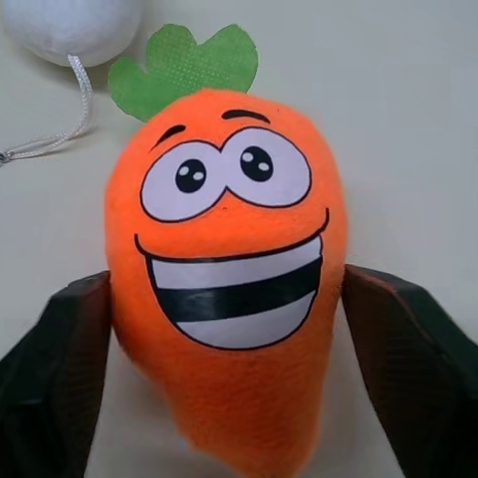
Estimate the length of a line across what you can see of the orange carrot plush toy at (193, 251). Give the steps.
True size ≈ 5.7 cm
Opposite edges: (108, 250), (344, 253)
Apparent size = √((344 - 108)² + (253 - 250)²) = 236 px
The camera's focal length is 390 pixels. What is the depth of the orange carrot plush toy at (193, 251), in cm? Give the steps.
Depth = focal length × true size / apparent size = 390 × 5.7 / 236 = 9.4 cm
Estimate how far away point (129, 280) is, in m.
0.091
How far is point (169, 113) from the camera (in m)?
0.106
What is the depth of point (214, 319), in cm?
8.4
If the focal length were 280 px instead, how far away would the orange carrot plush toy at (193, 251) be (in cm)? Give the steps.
Depth = focal length × true size / apparent size = 280 × 5.7 / 236 = 6.8 cm
